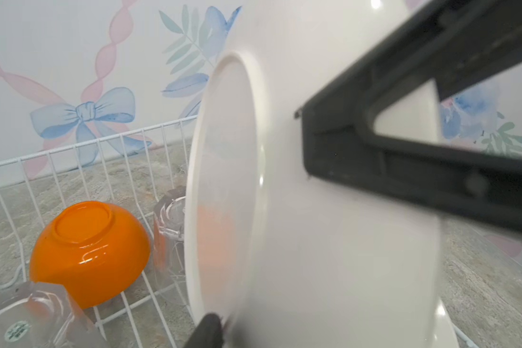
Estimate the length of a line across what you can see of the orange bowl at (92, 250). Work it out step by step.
True span ≈ 10.2 cm
Edges: (46, 226), (136, 277)
Apparent span = √((136 − 46)² + (277 − 226)²) = 103 px
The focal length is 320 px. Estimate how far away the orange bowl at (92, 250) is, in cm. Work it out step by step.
Distance = focal length × true span ÷ apparent span = 320 × 10.2 ÷ 103 = 31.7 cm
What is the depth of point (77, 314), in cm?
24.2
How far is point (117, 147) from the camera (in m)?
0.562
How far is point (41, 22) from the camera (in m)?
0.426
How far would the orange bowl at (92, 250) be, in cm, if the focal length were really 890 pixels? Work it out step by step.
Distance = focal length × true span ÷ apparent span = 890 × 10.2 ÷ 103 = 88.1 cm
